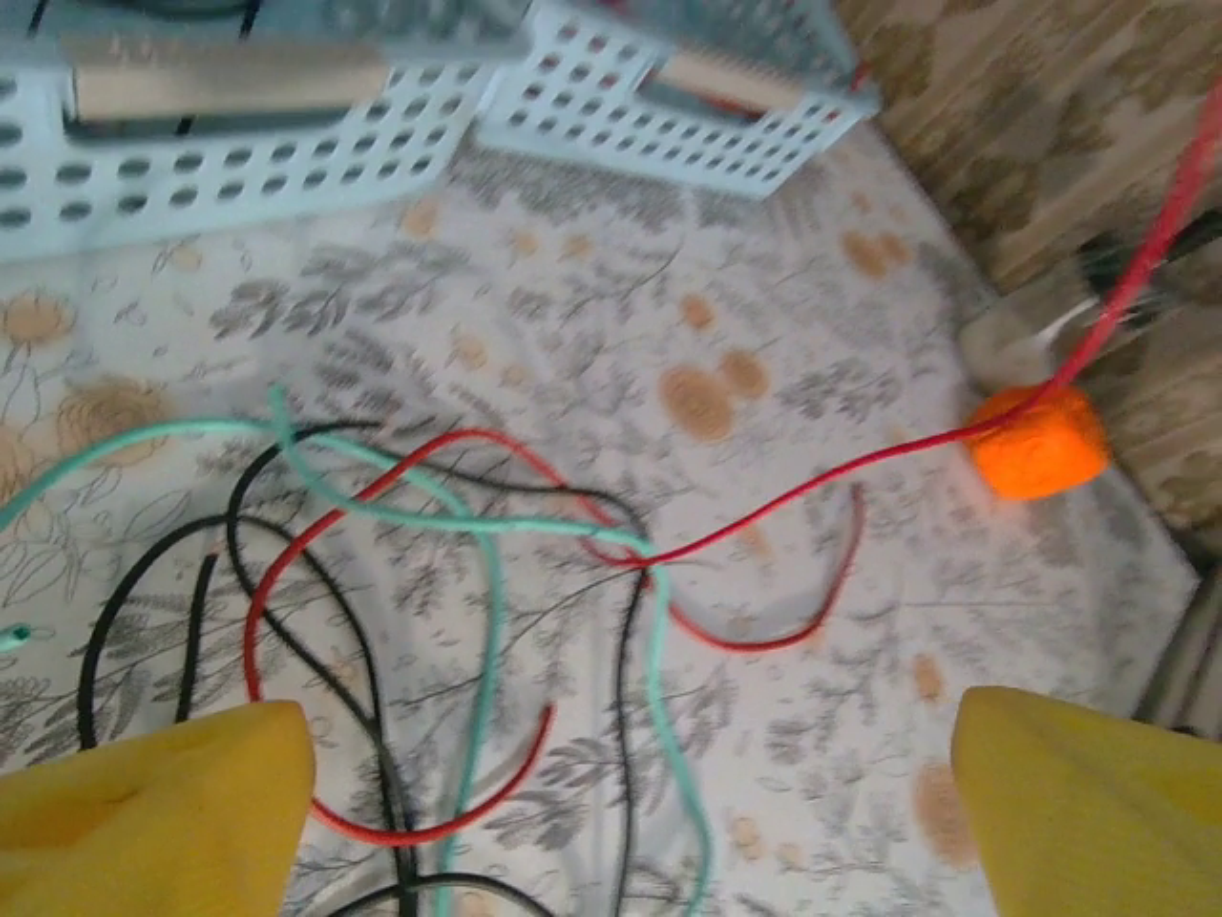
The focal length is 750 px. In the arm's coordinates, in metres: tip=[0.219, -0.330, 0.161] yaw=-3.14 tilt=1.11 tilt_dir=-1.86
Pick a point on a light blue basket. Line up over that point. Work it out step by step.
Light blue basket: at (583, 100)
Going straight down, the gripper lands at: (372, 840)
Error right in the picture ~ 0.029 m
Error up in the picture ~ 0.287 m
Picture right, in the arm's axes = (cos(yaw), sin(yaw)) = (cos(-3.14), sin(-3.14)) = (-1.000, -0.002)
Picture up, in the arm's axes = (-sin(yaw), cos(yaw)) = (0.002, -1.000)
Move = error right * picture right + error up * picture up = 0.029 * (-1.000, -0.002) + 0.287 * (0.002, -1.000) = (-0.028, -0.287) m
Target = tip + move = (0.219, -0.330) + (-0.028, -0.287) = (0.191, -0.617) m
Distance to move = sqrt((-0.028)**2 + (-0.287)**2) = 0.288 m
Already lined up (within 0.02 m)? 0.288 >= 0.02, so no
